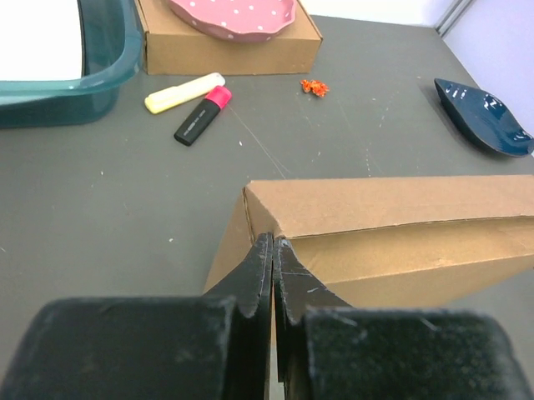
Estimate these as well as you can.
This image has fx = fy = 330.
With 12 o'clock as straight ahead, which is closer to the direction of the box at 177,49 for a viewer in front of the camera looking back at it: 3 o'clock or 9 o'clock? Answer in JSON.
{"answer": "3 o'clock"}
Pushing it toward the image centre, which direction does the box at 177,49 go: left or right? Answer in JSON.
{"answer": "right"}
